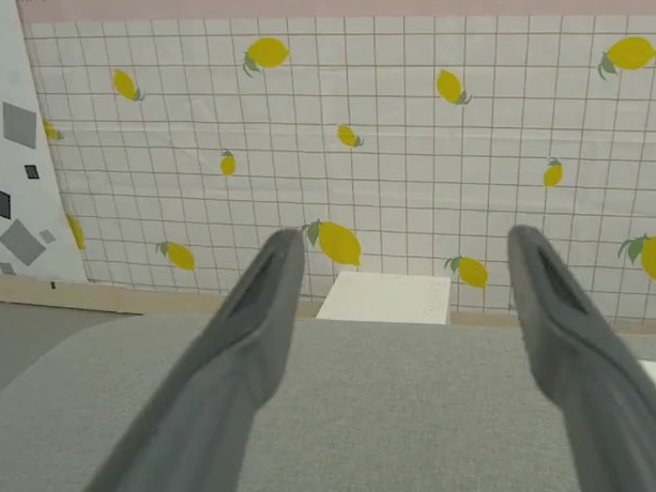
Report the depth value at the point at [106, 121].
1041 mm
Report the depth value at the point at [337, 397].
411 mm
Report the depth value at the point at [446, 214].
948 mm
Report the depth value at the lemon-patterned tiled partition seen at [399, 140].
910 mm
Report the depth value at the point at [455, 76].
838 mm
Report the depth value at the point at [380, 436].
369 mm
